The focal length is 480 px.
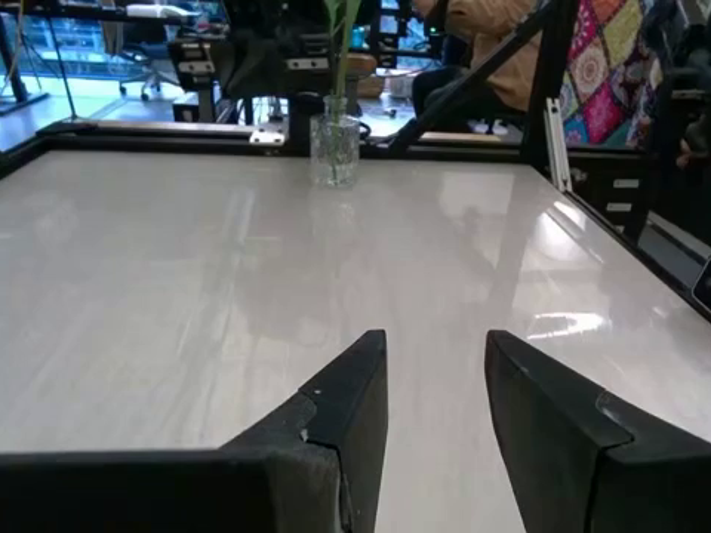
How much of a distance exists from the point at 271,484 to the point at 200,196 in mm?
583

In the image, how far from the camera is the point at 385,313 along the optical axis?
39.0 centimetres

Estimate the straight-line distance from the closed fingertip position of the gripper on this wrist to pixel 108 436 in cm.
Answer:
24.3

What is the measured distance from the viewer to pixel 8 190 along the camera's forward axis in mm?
573

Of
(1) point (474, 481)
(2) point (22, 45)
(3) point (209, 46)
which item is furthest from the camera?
(2) point (22, 45)

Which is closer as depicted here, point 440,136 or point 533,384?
point 533,384

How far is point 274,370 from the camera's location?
0.329 metres

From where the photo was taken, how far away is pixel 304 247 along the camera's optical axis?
19.01 inches

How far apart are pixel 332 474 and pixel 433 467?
0.232 meters

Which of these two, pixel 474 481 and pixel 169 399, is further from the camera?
pixel 169 399

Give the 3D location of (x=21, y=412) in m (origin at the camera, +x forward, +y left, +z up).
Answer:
(0.292, 0.194, -0.085)

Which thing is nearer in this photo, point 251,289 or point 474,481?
point 474,481

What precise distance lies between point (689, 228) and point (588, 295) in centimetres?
258.2

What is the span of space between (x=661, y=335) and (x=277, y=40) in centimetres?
46.6

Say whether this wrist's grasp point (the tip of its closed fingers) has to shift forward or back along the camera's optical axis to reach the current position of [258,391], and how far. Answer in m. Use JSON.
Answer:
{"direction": "forward", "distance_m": 0.203}

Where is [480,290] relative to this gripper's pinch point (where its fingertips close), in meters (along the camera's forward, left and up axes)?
(0.316, -0.094, -0.002)

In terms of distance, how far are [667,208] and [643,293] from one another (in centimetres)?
262.6

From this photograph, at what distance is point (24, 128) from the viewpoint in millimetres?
3344

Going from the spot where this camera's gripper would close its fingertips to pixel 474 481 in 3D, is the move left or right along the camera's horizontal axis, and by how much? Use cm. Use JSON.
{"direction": "right", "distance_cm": 4.7}

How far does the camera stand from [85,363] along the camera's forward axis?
32.9 cm

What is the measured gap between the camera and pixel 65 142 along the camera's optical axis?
70.9 cm

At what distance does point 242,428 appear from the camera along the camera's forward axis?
0.937 feet

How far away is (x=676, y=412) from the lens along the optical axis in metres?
0.301

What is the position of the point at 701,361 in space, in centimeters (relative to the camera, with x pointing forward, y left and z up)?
(34.4, -26.5, -7.3)

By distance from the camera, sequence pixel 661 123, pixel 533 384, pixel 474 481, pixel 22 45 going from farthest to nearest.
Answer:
pixel 22 45 > pixel 661 123 > pixel 474 481 > pixel 533 384

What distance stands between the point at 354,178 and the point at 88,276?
34.2 cm

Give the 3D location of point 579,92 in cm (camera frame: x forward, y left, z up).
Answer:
(303.9, -147.4, 114.4)
